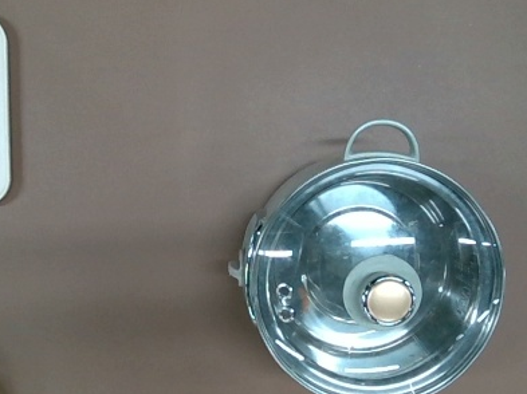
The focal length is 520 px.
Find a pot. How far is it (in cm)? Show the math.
Location: (369, 271)
Edges: (274, 357), (472, 199)
Span in the image = √((472 - 274)² + (357 - 199)²) = 253 px
Actual span ≈ 24.0 cm
Distance = focal length · actual span / span in the image = 520 · 24.0 / 253 = 49.3 cm
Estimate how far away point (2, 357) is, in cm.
63.3
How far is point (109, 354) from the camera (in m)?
0.63
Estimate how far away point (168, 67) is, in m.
0.59
